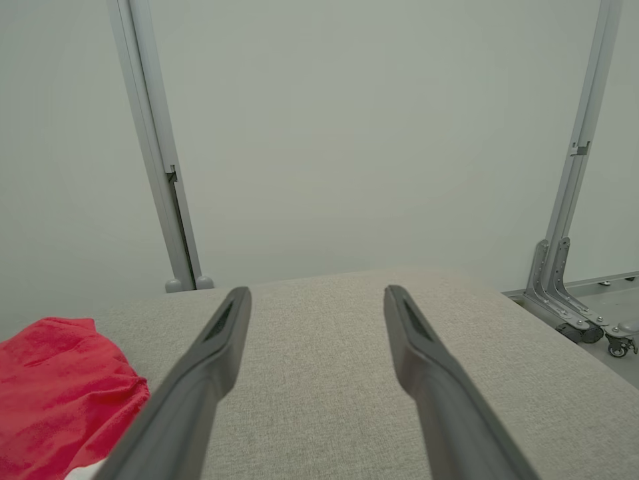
Looking at this photo, what's the depth of the spot at pixel 535,277?
a: 100.0 centimeters b: 169.6 centimeters
a
what is distance of the spot at pixel 76,159 to the camera
a: 44.7 centimeters b: 90.6 centimeters c: 129.0 centimeters d: 63.6 centimeters
d
How far from the camera would you say the spot at pixel 242,441 is?
a: 22.6 centimeters b: 10.3 centimeters c: 4.7 centimeters d: 2.2 centimeters
a
Camera-wise, the spot at pixel 535,421 or the spot at pixel 30,299, which is closer?
a: the spot at pixel 30,299 b: the spot at pixel 535,421
b
what depth is the spot at pixel 383,232 at
a: 181.5 centimeters b: 391.8 centimeters c: 84.1 centimeters
c
Along the viewing direction, how far away is the spot at pixel 277,449?
a: 10.5 centimeters b: 22.1 centimeters
b
